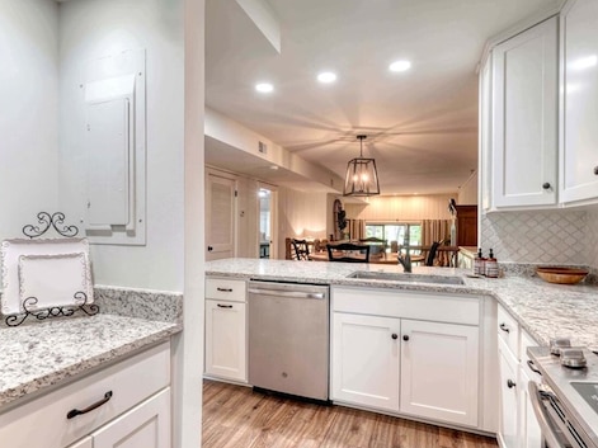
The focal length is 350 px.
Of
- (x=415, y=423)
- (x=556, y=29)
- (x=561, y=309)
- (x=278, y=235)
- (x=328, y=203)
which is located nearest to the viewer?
(x=561, y=309)

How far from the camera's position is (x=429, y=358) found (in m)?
2.03

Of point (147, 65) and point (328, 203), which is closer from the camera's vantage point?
point (147, 65)

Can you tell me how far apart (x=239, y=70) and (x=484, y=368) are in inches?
95.0

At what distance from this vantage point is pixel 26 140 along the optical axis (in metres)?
1.36

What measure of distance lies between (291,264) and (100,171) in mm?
1862

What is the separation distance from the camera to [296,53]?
2.30 meters

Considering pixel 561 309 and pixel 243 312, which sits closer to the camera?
pixel 561 309

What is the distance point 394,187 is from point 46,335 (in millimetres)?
8874

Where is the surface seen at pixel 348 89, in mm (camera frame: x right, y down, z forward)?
(402, -1098, 2871)

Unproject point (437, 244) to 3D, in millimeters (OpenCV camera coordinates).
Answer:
(1374, 202, 3491)

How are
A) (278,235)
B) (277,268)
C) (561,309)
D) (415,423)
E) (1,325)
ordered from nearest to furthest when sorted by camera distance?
1. (1,325)
2. (561,309)
3. (415,423)
4. (277,268)
5. (278,235)

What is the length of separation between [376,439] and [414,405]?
303 mm

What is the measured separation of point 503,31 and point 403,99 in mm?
1084

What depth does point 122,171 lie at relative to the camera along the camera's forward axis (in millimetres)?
1344

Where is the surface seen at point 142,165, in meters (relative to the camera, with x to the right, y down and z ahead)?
(-0.59, -0.22, 1.31)

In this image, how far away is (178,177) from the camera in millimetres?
1259

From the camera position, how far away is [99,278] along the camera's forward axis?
139 centimetres

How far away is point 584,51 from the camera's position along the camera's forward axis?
150 centimetres

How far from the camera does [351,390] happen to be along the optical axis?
2.23 metres

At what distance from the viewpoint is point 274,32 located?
1.97m

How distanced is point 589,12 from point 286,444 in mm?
2487

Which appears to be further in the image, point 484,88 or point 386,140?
point 386,140
